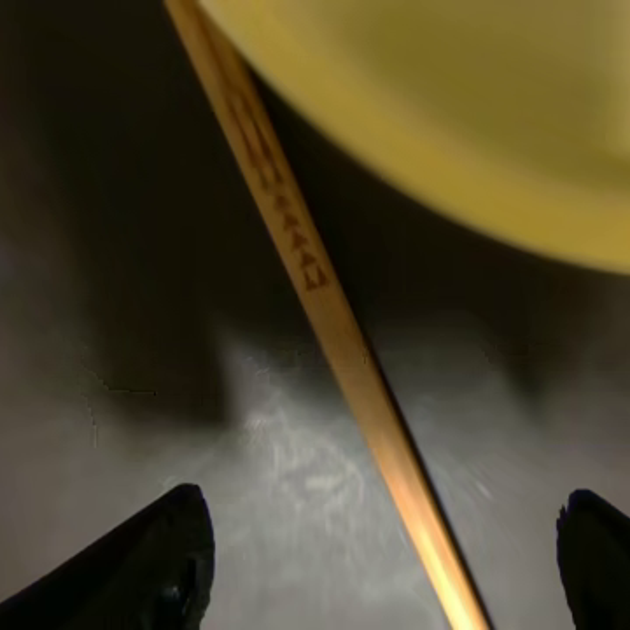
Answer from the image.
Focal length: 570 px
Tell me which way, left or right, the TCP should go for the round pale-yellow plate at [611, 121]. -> right
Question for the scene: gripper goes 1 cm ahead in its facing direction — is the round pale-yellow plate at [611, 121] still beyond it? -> yes
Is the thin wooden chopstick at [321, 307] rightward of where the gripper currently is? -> no
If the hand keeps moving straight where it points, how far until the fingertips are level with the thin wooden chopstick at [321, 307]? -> 1.8 cm
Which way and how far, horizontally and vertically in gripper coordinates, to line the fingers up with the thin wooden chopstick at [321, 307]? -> left by 1.0 cm, then up by 3.0 cm
